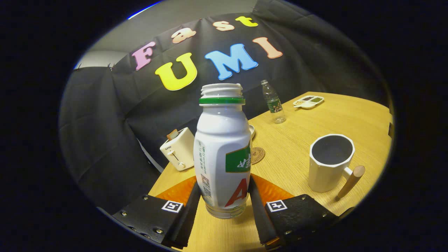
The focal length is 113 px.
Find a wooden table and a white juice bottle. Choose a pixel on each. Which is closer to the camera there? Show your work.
Wooden table: at (314, 118), depth ~ 37.0 cm
White juice bottle: at (222, 150), depth ~ 8.2 cm
Depths: 8.2 < 37.0
Closer: white juice bottle
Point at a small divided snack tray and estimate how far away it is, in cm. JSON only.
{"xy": [308, 102], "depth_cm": 53.3}
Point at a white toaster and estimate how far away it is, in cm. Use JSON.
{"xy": [177, 152], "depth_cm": 42.9}
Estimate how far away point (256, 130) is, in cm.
54.1
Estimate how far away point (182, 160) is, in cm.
43.5
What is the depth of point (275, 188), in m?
0.094
